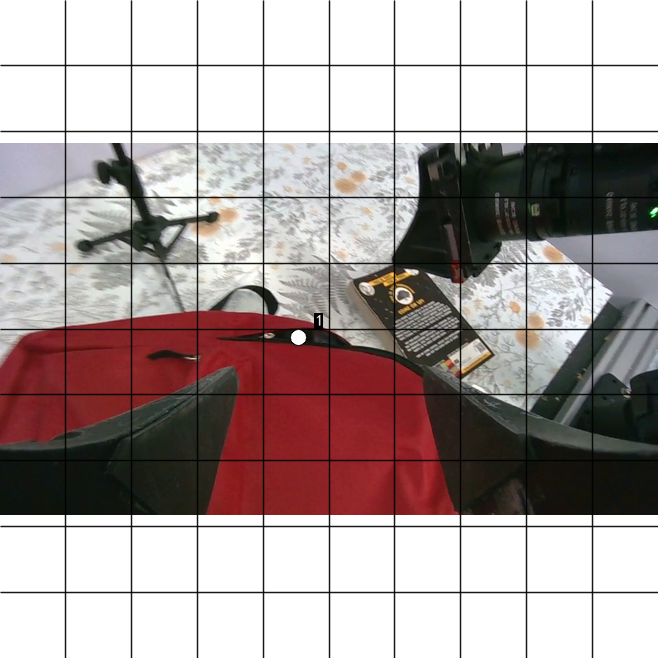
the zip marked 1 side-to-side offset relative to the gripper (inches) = left by 1.3
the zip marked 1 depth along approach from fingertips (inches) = 5.5
